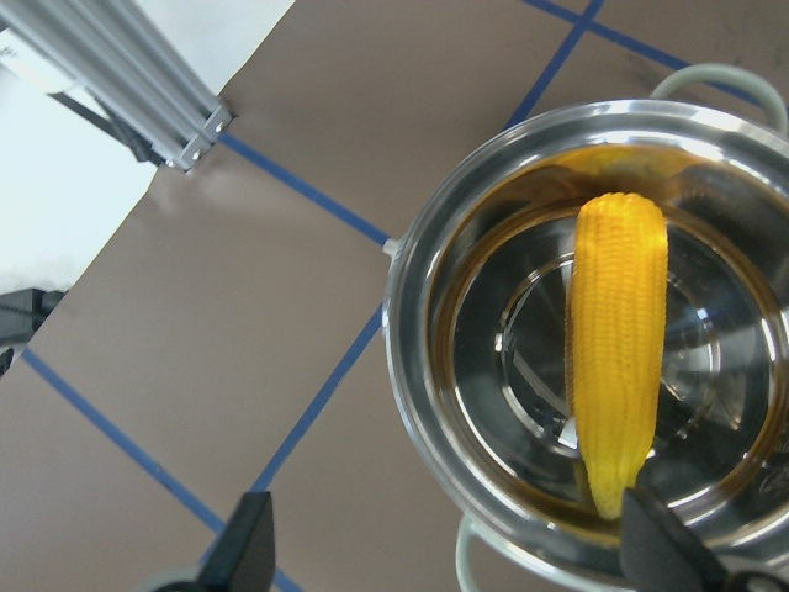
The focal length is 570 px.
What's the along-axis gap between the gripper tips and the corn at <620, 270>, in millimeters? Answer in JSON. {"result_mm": 158}
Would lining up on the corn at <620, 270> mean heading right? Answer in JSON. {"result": true}
